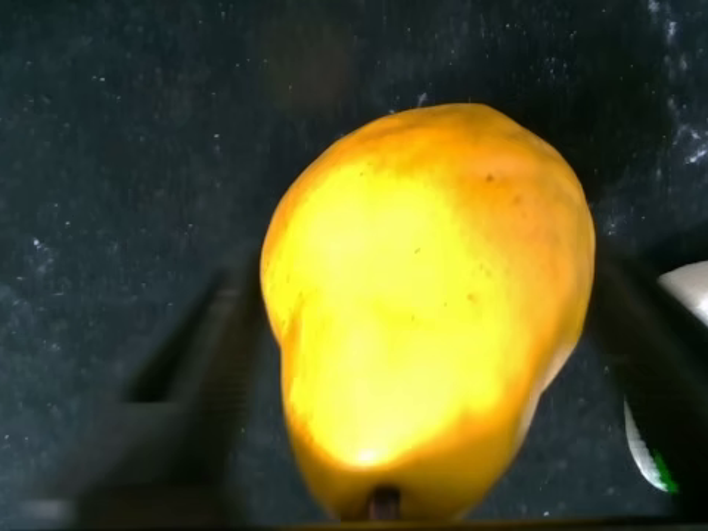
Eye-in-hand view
Please report how much more distance separates the camera from pixel (583, 73) than from pixel (506, 424). Use millimetres. No need to be exact.
45

Please report how much more distance separates the camera from pixel (270, 488) than from pixel (278, 263). Use millimetres. No need to be exact.
87

Please report how much more distance separates the camera from pixel (250, 50) than from pixel (676, 456). Use millimetres. No need to be exact.
38

